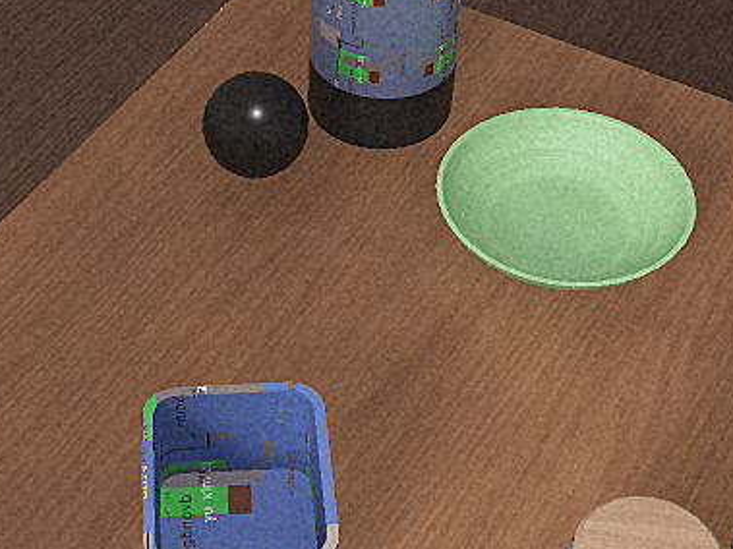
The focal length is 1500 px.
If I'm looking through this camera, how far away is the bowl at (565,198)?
roughly 0.872 m

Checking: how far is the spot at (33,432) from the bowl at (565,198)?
roughly 0.331 m

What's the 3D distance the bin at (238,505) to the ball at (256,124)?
roughly 0.225 m

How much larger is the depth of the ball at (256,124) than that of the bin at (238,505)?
roughly 0.112 m

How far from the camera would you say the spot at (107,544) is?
roughly 0.706 m

